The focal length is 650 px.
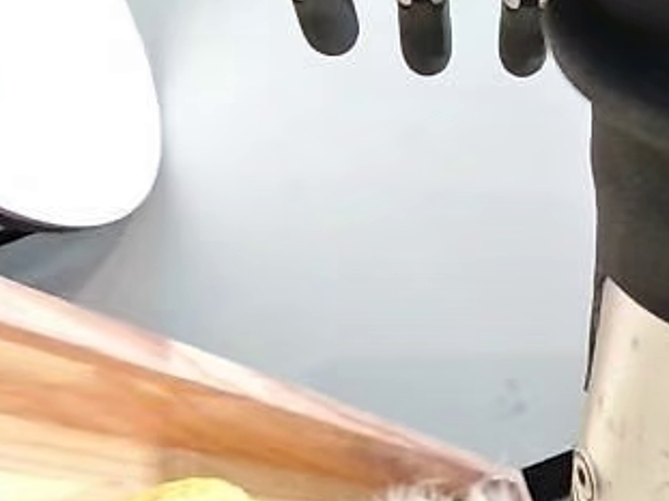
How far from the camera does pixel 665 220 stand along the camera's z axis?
6.3 centimetres

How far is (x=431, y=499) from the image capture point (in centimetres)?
43.2

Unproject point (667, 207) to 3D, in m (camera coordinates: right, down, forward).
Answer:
(0.034, -0.004, 0.062)

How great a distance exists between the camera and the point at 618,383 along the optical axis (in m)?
0.081

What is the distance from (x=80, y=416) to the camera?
25.4 cm

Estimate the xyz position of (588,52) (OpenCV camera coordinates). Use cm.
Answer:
(2.4, -1.9, 5.8)

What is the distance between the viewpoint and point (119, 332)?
234mm

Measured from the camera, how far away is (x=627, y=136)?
6.0 centimetres

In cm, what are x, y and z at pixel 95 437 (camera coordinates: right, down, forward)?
(-8.2, 6.7, 26.5)

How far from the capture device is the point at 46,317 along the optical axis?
0.699 feet

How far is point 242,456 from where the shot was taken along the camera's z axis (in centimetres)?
32.5

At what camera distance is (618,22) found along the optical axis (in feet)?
0.182

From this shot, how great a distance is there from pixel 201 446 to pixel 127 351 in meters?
0.084

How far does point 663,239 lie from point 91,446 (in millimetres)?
243
